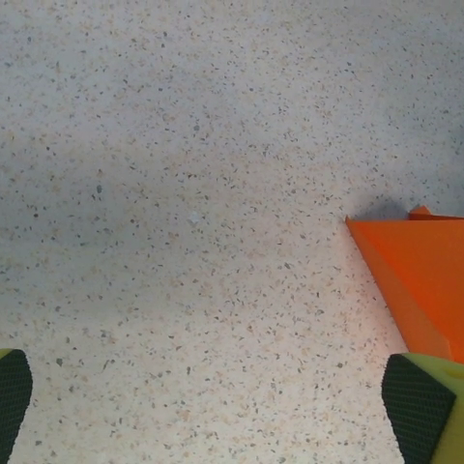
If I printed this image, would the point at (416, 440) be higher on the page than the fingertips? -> No.
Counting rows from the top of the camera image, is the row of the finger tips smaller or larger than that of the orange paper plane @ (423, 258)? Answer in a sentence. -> The row number is larger for the finger tips.
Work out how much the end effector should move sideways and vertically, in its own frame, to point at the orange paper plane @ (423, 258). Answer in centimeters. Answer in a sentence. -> Move 14.5 centimetres to the right and 5.7 centimetres down.
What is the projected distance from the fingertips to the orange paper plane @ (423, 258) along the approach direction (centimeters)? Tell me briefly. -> 14.9 centimetres forward.
